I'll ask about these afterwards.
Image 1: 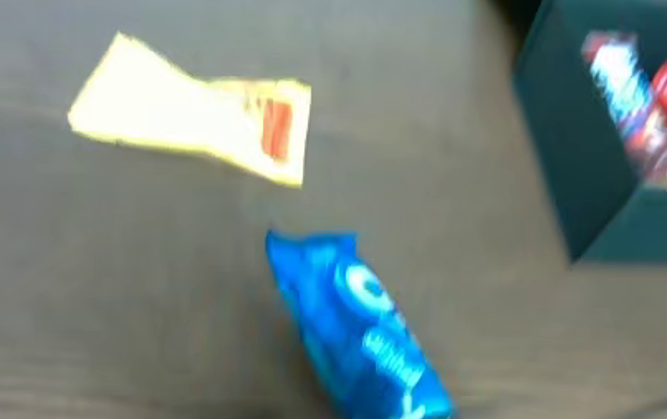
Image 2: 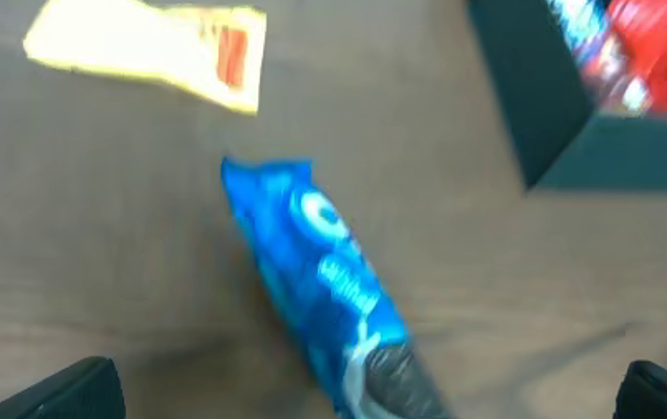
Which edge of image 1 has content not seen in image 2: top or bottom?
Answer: Top.
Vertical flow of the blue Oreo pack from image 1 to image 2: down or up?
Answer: Up.
